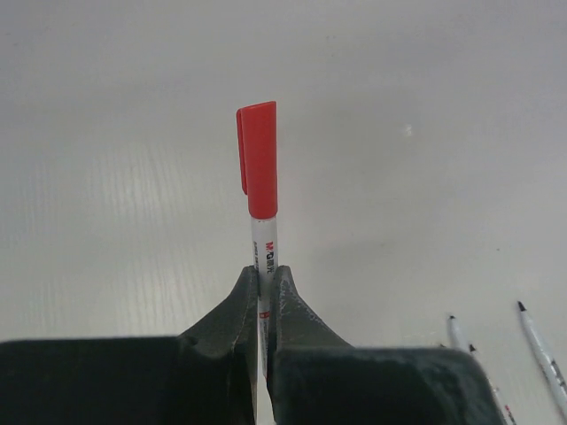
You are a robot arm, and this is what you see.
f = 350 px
Prompt: Which sits further from the lens, the point at (3, 91) or the pen located at (265, 251)?
Response: The point at (3, 91).

Prompt: What's the camera depth reading for the point at (344, 159)?
Response: 10.4 inches.

Prompt: Which of these two is further from the camera: the point at (54, 312), the point at (514, 115)?
Response: The point at (514, 115).

Prompt: Estimate depth: the point at (92, 284).
Response: 9.5 inches.

Prompt: i need the depth for the point at (537, 273)
Response: 10.1 inches.

Prompt: Does the point at (109, 218) lie beyond 7.1 inches of the camera? Yes or no?
Response: Yes.

Prompt: Based on this photo, what's the distance between the point at (344, 159) and the pen located at (265, 251)?
Response: 5.9 inches.

